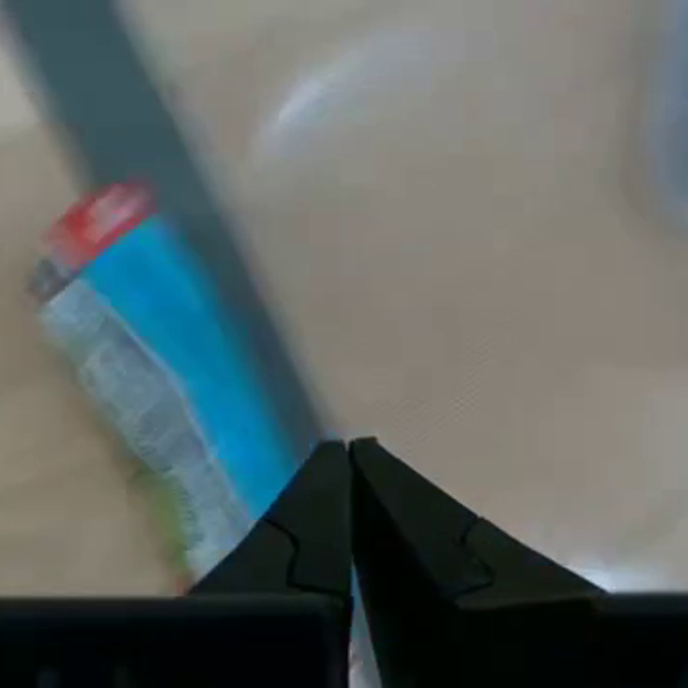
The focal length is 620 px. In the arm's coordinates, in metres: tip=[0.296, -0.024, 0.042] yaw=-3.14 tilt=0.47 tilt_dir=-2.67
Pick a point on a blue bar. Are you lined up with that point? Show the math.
Blue bar: pixel (153, 373)
Where the gripper would land: (263, 413)
Gap right in the picture ≈ -0.026 m
Gap up in the picture ≈ 0.012 m
Picture right, in the arm's axes = (cos(yaw), sin(yaw)) = (cos(-3.14), sin(-3.14)) = (-1.000, -0.002)
Picture up, in the arm's axes = (-sin(yaw), cos(yaw)) = (0.002, -1.000)
Move = gap right * picture right + gap up * picture up = -0.026 * (-1.000, -0.002) + 0.012 * (0.002, -1.000) = (0.026, -0.012) m
New position = tip + move = (0.296, -0.024) + (0.026, -0.012) = (0.322, -0.036) m
Length of the move = sqrt(0.026^2 + (-0.012)^2) = 0.029 m
Lined up (within 0.02 m)? 0.029 >= 0.02, so no
